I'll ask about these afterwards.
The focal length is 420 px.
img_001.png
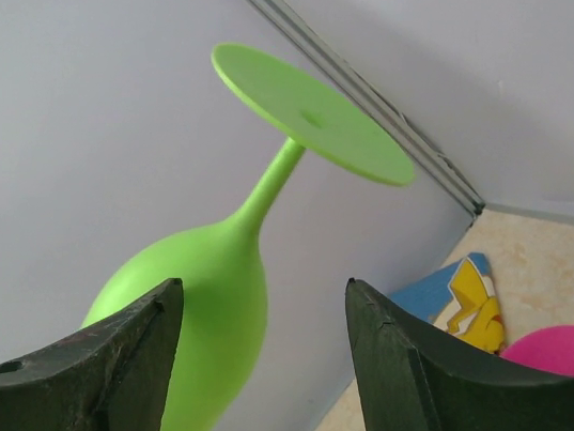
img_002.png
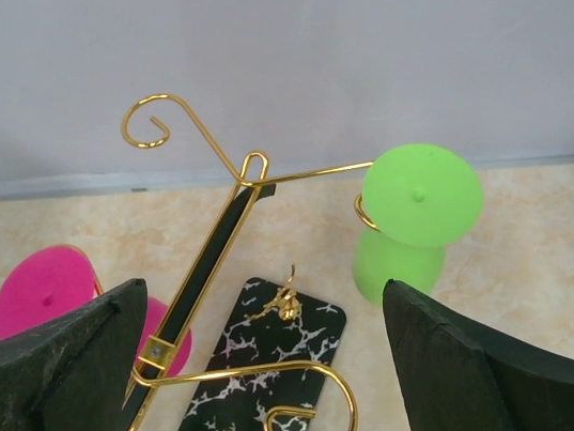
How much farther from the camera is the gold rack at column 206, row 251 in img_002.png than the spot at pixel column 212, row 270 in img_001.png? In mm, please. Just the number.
136
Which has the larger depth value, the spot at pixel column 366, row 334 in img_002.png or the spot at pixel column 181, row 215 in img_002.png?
spot at pixel column 181, row 215 in img_002.png
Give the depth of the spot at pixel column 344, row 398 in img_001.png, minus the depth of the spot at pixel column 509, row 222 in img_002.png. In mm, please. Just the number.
222
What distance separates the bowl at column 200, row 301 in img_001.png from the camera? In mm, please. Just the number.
149
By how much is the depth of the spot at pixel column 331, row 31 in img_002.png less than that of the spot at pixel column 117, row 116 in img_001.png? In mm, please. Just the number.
238
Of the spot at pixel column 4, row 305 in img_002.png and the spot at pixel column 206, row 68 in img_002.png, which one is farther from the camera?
spot at pixel column 206, row 68 in img_002.png
